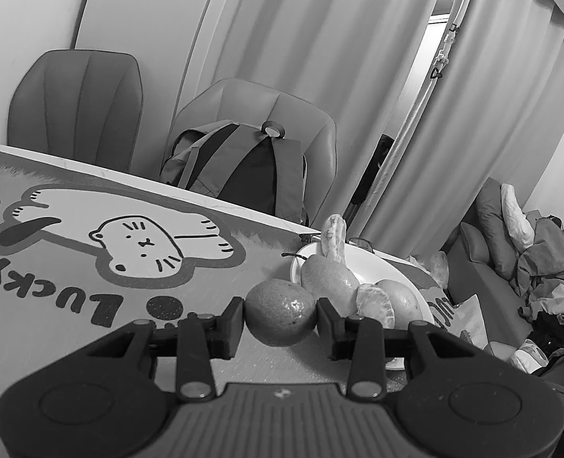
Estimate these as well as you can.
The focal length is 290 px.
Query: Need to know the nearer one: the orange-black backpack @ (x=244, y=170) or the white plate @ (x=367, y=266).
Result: the white plate
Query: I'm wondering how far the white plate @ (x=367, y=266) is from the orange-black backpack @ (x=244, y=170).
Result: 394 millimeters
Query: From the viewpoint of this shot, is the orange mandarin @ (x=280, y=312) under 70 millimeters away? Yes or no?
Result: no
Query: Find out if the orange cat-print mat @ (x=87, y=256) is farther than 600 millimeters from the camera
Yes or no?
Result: no
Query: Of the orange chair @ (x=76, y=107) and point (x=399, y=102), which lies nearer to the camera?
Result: the orange chair @ (x=76, y=107)
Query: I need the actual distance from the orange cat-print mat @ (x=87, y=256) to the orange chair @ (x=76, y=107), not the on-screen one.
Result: 787 millimeters
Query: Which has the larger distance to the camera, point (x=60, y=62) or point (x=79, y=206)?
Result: point (x=60, y=62)
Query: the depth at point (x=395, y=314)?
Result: 309 millimeters
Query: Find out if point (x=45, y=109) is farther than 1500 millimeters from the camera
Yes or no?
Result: no
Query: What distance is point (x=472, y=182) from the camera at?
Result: 1673 millimeters
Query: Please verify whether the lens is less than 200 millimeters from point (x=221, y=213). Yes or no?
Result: no
